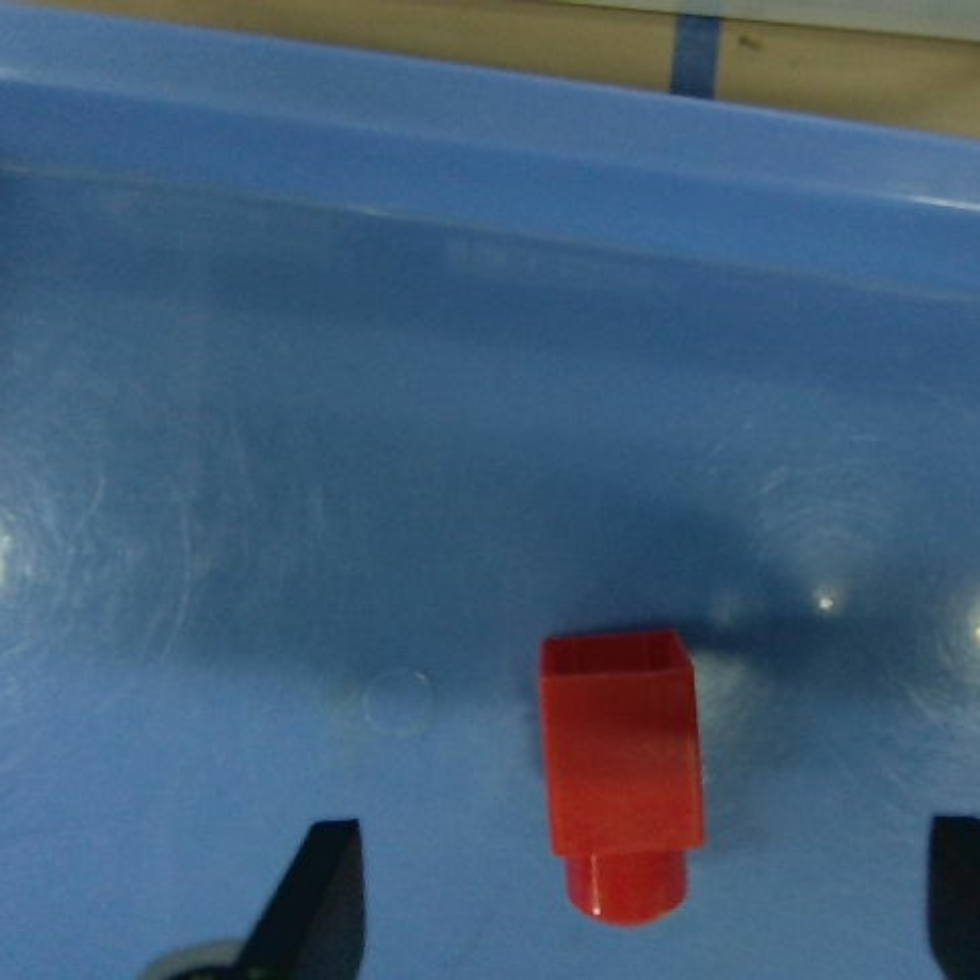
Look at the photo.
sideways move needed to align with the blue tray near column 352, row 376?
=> I'd say 6.3 centimetres to the left.
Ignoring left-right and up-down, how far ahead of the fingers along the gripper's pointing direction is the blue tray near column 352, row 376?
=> 5.9 centimetres forward.
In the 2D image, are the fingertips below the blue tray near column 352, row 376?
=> Yes.
